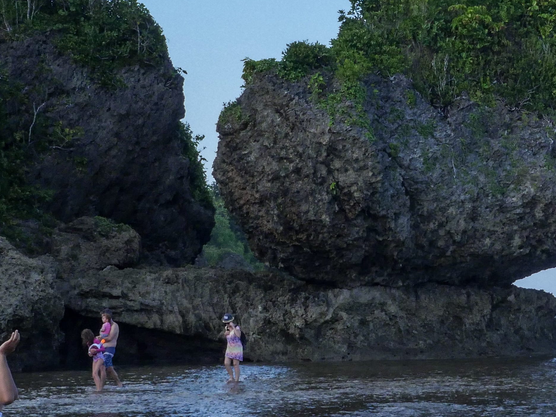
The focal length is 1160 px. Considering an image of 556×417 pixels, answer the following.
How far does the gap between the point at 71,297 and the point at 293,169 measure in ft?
28.3

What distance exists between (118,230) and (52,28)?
9091 mm

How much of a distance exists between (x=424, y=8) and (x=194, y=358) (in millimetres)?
15483

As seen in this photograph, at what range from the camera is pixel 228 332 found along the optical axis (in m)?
27.7

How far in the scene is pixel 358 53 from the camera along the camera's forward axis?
4054 centimetres

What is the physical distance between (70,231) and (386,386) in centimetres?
2050

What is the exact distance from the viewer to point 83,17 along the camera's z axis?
159 ft

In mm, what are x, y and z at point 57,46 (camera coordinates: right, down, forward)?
(-8586, -6366, 47087)

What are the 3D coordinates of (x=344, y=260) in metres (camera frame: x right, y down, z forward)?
(2.30, 1.80, 40.16)

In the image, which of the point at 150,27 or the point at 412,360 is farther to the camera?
the point at 150,27

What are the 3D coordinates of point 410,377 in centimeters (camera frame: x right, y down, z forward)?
(344, 438, 2992)

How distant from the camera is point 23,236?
1641 inches

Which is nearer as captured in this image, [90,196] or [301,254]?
[301,254]

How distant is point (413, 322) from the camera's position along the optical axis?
1618 inches

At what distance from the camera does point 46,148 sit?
4615 cm

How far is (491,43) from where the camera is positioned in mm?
42358

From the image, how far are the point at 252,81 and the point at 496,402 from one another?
837 inches

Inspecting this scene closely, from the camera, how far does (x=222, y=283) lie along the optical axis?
4098 cm

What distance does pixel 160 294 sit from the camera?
40121mm

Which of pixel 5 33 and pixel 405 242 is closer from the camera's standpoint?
pixel 405 242

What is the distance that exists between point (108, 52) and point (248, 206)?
11.7m
